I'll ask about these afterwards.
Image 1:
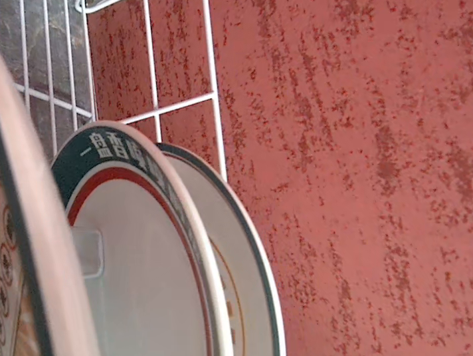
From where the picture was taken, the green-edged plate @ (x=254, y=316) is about 21.7 cm away.
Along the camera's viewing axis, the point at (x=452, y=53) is 38.1 cm out.
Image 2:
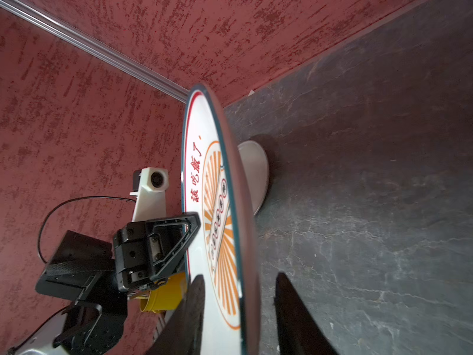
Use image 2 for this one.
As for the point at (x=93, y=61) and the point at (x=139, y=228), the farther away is the point at (x=93, y=61).
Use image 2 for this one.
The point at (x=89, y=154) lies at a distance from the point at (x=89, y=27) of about 32.7 cm.
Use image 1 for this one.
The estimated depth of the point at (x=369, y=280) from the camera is 38.5 cm.
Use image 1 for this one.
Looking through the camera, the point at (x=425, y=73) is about 38.6 cm away.
